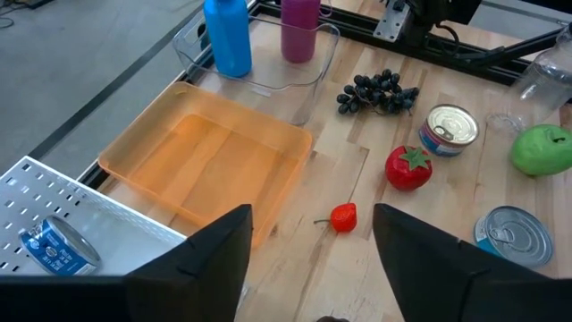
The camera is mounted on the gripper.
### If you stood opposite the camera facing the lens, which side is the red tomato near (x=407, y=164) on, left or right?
left

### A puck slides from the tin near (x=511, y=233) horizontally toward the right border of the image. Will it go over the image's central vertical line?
no

